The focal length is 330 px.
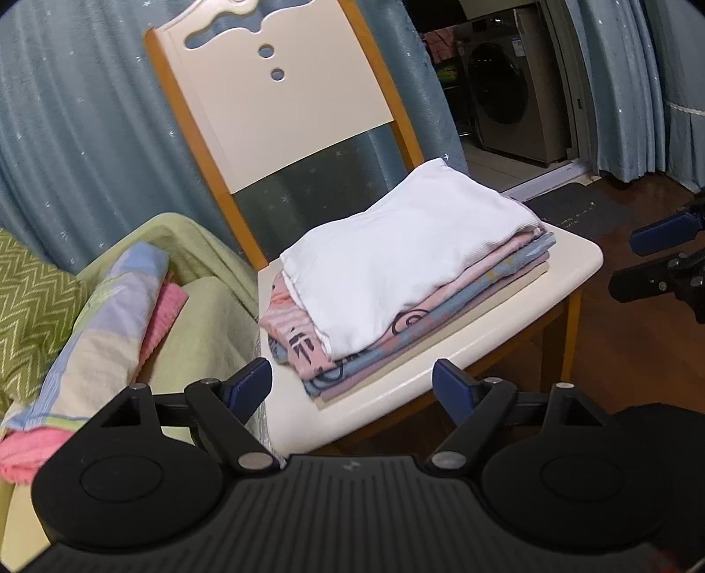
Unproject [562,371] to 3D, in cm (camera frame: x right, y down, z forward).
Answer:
(31.8, 12.4, 41.8)

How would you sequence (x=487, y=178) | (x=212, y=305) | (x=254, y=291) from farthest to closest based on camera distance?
(x=487, y=178) → (x=254, y=291) → (x=212, y=305)

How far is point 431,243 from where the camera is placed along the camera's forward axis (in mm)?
293

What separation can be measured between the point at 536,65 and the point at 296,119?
1.337m

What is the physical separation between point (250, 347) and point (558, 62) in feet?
5.455

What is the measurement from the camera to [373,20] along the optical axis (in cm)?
62.3

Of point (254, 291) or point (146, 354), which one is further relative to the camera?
point (254, 291)

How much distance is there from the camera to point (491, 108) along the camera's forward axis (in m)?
1.560

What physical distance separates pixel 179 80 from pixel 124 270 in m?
0.370

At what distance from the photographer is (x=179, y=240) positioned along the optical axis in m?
0.653

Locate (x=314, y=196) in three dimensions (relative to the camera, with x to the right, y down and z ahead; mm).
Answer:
(-102, -247, 847)

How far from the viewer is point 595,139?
39.61 inches

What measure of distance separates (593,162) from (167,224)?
1622mm

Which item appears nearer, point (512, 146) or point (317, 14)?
point (317, 14)

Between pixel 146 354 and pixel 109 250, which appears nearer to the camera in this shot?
pixel 146 354

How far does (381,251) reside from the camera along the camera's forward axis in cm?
31.1

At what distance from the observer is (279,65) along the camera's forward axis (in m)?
0.455

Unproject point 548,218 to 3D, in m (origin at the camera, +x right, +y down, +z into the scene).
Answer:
(0.724, -0.267, 1.054)

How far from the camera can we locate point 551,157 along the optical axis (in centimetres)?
135.8

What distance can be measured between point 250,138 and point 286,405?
16.94 inches

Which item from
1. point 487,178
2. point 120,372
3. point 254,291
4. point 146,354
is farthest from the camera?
point 487,178

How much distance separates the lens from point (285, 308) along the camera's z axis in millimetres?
330

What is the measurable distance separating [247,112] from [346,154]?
1.261ft
